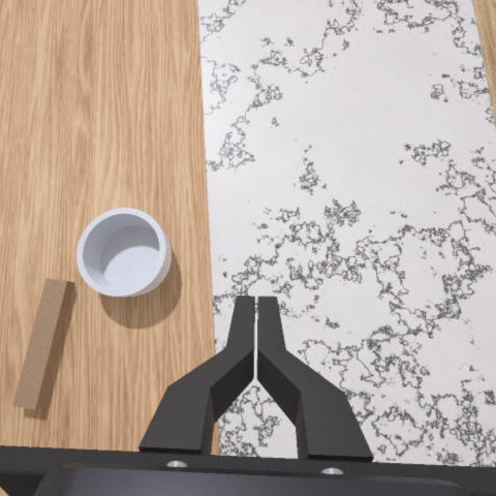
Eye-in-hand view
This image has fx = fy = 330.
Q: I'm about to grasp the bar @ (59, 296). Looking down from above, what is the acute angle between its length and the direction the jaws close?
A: 84°.
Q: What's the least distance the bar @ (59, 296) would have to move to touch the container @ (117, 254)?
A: 0.018 meters.
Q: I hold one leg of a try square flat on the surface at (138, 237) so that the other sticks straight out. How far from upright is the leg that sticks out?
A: 0°.
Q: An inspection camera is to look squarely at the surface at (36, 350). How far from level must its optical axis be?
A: 90°.
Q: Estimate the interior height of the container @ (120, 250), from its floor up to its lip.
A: 0.023 meters.
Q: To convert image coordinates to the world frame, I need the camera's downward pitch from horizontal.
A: 77°.
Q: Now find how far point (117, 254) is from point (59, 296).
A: 0.050 meters.
